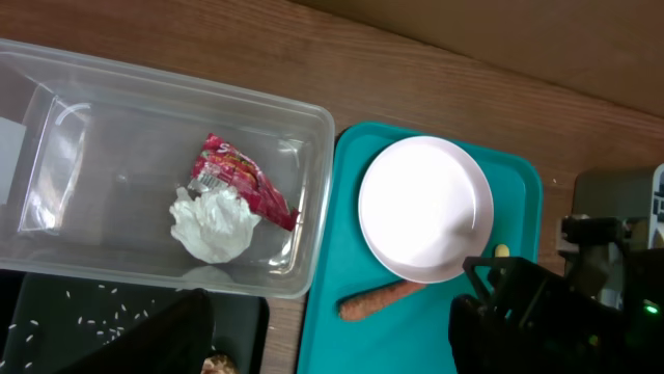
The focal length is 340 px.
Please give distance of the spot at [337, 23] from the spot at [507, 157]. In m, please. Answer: approx 0.300m
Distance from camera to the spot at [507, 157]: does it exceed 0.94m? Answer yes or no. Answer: no
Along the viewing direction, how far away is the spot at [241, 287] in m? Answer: The spot at [241, 287] sits about 0.304m away.
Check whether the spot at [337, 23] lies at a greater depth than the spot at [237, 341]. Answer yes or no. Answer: yes
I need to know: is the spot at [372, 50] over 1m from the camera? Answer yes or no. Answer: no
